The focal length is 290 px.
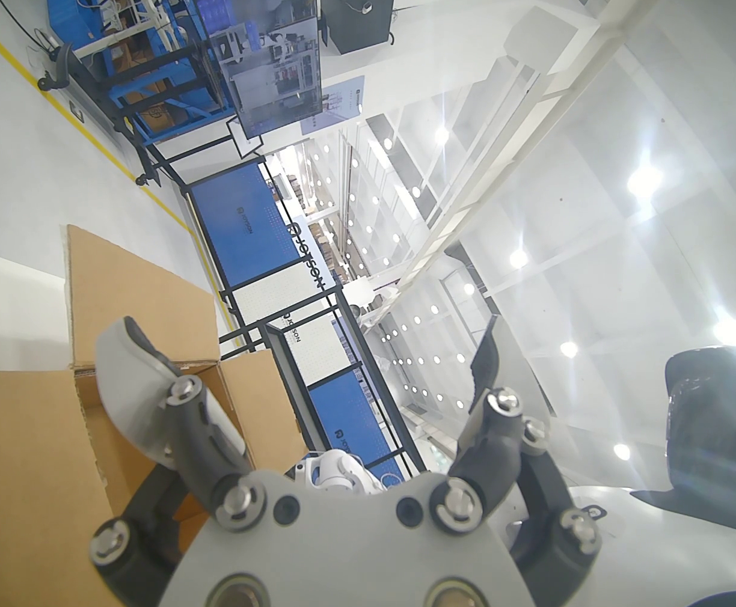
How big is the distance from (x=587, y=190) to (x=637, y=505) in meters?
4.98

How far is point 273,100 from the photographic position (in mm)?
2396

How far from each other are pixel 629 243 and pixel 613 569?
16.419ft

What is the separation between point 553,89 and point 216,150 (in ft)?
14.65

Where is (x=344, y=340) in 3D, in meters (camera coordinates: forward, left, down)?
(3.334, 0.270, 0.429)

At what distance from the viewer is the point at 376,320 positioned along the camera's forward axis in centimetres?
752.6

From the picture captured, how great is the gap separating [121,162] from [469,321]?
20.165ft

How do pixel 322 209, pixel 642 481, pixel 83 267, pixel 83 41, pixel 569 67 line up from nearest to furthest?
pixel 83 267 < pixel 83 41 < pixel 569 67 < pixel 642 481 < pixel 322 209

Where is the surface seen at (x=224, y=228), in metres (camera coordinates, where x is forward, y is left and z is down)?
(3.250, 1.673, -0.883)

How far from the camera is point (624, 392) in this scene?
433.4 cm

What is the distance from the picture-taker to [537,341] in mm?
5299

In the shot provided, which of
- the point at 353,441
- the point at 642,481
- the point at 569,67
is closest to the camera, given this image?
the point at 353,441

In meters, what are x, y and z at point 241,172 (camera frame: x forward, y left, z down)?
(3.409, 1.545, -1.610)

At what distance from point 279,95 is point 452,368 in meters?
6.24

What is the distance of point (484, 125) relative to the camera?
4.44 metres

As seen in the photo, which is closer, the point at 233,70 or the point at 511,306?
the point at 233,70

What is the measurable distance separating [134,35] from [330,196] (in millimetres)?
4303

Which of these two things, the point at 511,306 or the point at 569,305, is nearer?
the point at 569,305

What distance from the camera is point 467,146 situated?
4.75 m

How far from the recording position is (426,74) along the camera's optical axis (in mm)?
3619

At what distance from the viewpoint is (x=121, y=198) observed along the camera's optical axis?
1807mm

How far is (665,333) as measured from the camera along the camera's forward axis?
3776 millimetres

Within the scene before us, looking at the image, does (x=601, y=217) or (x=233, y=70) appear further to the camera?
(x=601, y=217)
